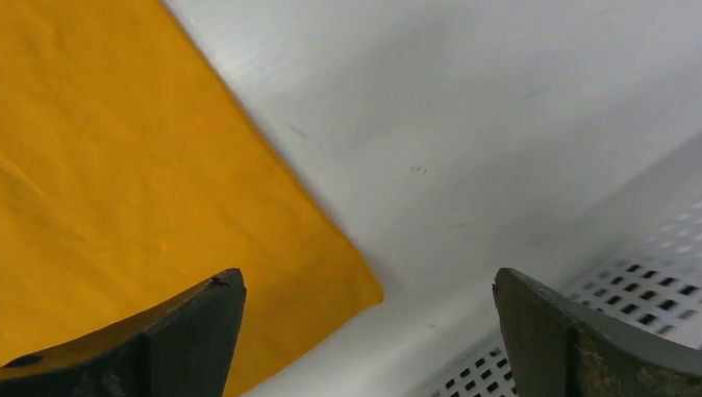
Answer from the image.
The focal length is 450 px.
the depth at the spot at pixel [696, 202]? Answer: 24.7 centimeters
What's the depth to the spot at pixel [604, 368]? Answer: 7.6 centimeters
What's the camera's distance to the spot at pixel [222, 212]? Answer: 23.2 centimeters
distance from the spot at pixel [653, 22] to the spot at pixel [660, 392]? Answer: 22.1 centimeters
